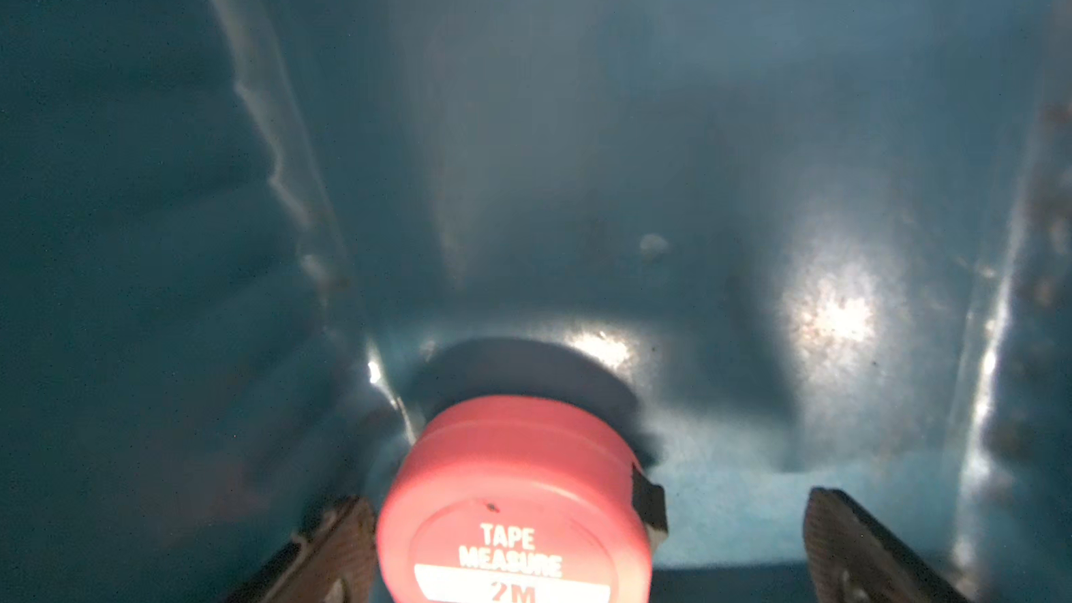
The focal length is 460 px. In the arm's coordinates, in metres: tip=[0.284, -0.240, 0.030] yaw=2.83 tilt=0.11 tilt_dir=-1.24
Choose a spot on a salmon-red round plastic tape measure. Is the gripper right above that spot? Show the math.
Salmon-red round plastic tape measure: at (516, 540)
Going straight down, the gripper lands at: (572, 509)
Gap right in the picture ~ -0.011 m
Gap up in the picture ~ 0.001 m
Picture right, in the arm's axes = (cos(yaw), sin(yaw)) = (cos(2.83), sin(2.83)) = (-0.952, 0.307)
Picture up, in the arm's axes = (-sin(yaw), cos(yaw)) = (-0.307, -0.952)
Move = gap right * picture right + gap up * picture up = -0.011 * (-0.952, 0.307) + 0.001 * (-0.307, -0.952) = (0.010, -0.004) m
Target = tip + move = (0.284, -0.240) + (0.010, -0.004) = (0.294, -0.244) m
Length of the move = sqrt(0.010**2 + (-0.004)**2) = 0.011 m
Lined up (within 0.02 m)? 0.011 < 0.02, so yes
